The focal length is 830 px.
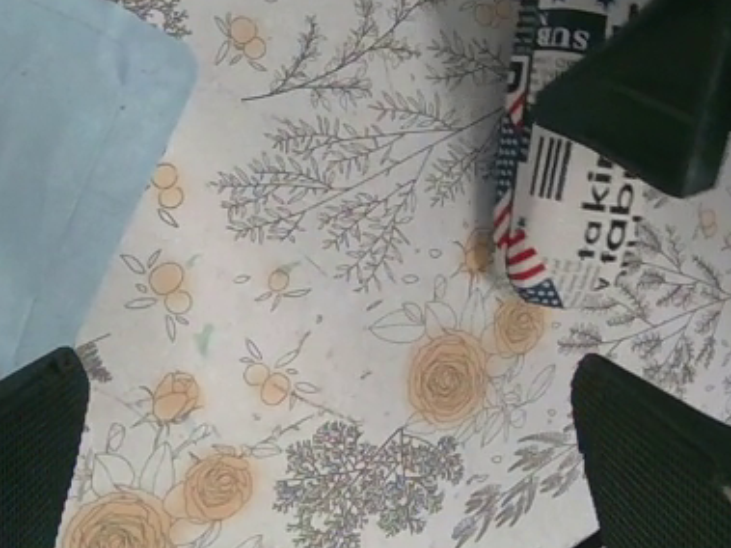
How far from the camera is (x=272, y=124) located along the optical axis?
31.0cm

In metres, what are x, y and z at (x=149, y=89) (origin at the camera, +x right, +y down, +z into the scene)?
(-0.076, -0.065, 0.289)

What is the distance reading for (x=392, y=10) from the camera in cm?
32.7

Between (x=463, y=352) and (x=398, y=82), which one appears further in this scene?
(x=463, y=352)

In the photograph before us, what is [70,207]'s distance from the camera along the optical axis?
281 millimetres

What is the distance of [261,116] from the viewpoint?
0.308 metres

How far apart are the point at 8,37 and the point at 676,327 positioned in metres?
0.321

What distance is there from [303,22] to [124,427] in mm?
164

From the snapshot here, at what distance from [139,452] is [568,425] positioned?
0.195 meters

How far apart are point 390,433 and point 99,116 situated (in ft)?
0.556

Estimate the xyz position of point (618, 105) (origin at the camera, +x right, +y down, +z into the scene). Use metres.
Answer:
(0.084, -0.056, 0.278)

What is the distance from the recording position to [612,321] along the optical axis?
391 mm

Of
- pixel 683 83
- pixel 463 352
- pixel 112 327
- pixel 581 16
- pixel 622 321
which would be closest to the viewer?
pixel 683 83

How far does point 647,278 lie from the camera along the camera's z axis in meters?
0.398

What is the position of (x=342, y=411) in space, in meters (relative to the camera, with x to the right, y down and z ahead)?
(-0.010, 0.055, 0.335)

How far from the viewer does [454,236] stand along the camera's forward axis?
0.350m

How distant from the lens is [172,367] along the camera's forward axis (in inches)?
11.92

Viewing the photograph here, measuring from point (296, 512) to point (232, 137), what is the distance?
0.487 feet

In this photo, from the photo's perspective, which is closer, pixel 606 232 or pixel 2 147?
pixel 2 147

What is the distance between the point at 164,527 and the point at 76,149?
14.2 centimetres

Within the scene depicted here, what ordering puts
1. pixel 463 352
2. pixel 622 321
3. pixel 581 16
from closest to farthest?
1. pixel 581 16
2. pixel 463 352
3. pixel 622 321

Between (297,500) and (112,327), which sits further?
(297,500)

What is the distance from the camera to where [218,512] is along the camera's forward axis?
316 millimetres
